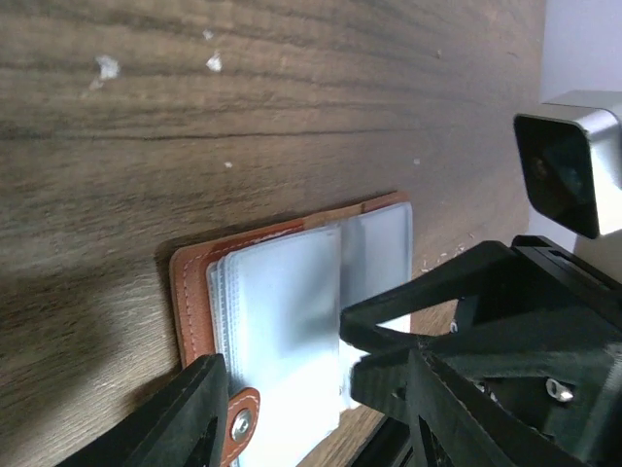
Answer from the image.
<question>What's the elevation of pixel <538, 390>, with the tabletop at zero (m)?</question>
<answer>roughly 0.088 m</answer>
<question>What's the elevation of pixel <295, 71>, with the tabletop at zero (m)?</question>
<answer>roughly 0.000 m</answer>
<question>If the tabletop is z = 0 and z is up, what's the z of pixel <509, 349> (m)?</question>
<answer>roughly 0.080 m</answer>
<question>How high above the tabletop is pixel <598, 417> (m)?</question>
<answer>roughly 0.104 m</answer>
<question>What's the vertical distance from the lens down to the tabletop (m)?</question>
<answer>roughly 0.098 m</answer>
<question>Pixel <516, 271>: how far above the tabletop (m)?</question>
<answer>roughly 0.072 m</answer>
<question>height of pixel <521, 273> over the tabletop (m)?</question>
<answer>roughly 0.074 m</answer>
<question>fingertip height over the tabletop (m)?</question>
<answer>roughly 0.045 m</answer>
